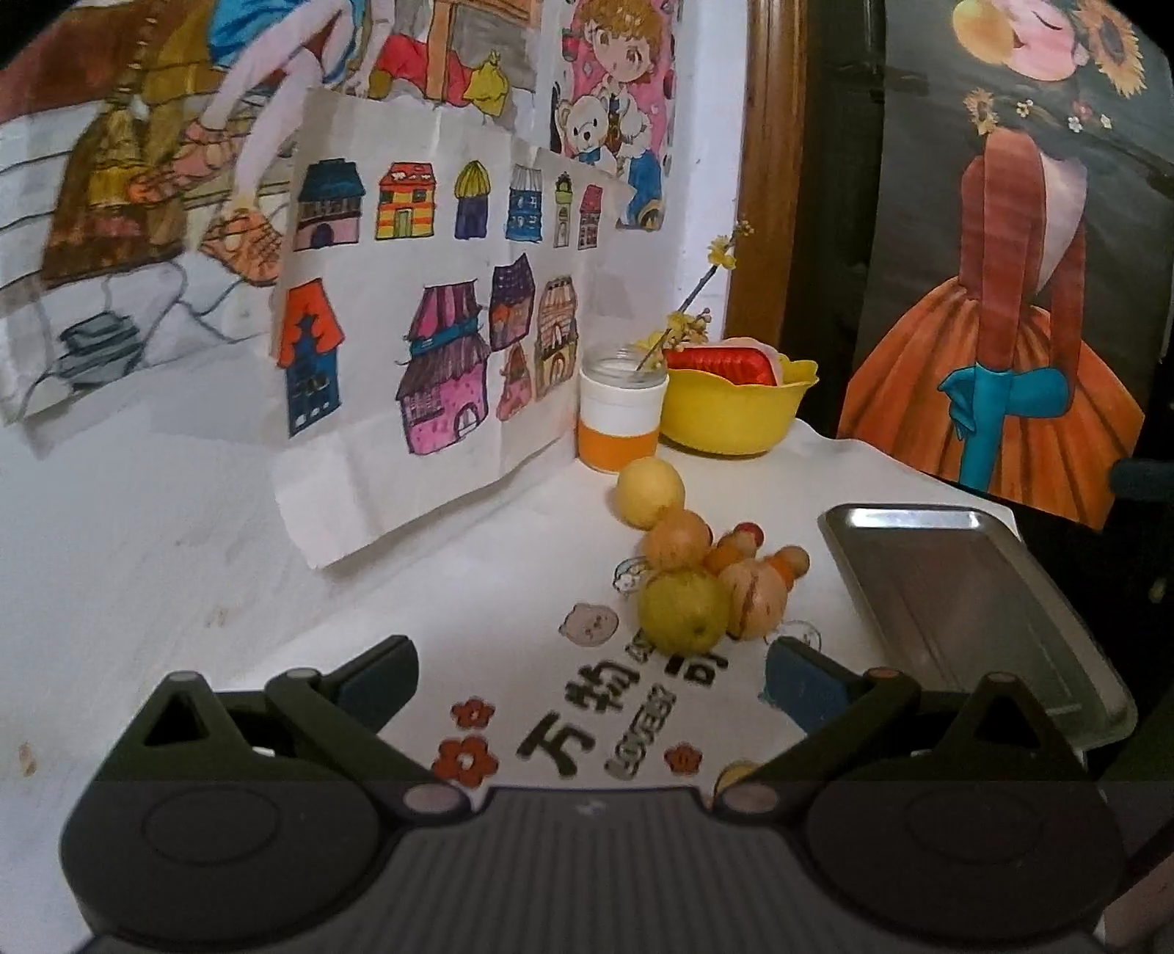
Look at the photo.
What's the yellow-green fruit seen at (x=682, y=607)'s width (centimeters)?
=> 5.0
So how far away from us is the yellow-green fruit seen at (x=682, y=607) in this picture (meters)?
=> 0.283
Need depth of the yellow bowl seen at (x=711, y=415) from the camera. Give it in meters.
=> 0.519
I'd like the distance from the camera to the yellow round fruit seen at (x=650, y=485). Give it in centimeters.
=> 40.9
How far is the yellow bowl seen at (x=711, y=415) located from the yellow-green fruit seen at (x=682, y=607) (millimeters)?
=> 285
